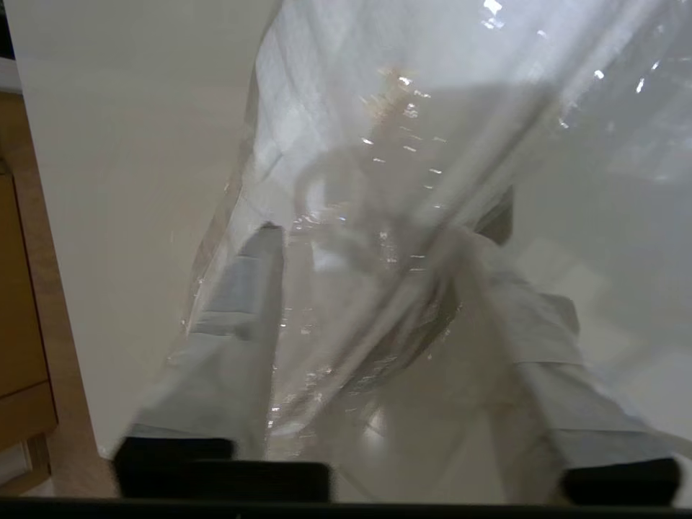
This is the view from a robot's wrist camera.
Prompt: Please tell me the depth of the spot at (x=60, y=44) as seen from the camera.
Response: The spot at (x=60, y=44) sits about 29.2 centimetres away.

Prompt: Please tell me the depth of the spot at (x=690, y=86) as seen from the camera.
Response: The spot at (x=690, y=86) sits about 15.7 centimetres away.

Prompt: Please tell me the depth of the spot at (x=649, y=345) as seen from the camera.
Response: The spot at (x=649, y=345) sits about 17.6 centimetres away.

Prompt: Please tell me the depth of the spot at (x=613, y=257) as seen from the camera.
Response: The spot at (x=613, y=257) sits about 17.5 centimetres away.

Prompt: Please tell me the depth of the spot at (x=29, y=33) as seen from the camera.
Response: The spot at (x=29, y=33) sits about 29.7 centimetres away.

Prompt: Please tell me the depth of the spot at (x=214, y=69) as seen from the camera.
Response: The spot at (x=214, y=69) sits about 24.4 centimetres away.

